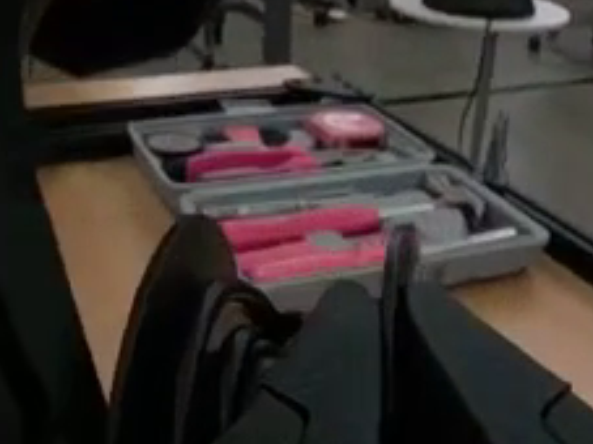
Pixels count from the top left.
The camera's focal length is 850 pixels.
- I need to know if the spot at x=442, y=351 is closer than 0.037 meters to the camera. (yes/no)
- no
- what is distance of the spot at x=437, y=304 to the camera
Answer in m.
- 0.096 meters
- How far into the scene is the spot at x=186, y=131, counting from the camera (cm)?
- 63.6 centimeters
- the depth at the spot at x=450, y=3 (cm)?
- 180.9 centimeters
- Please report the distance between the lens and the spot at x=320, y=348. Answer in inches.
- 3.3 inches
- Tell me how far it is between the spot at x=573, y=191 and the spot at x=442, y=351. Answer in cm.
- 262.0 centimeters
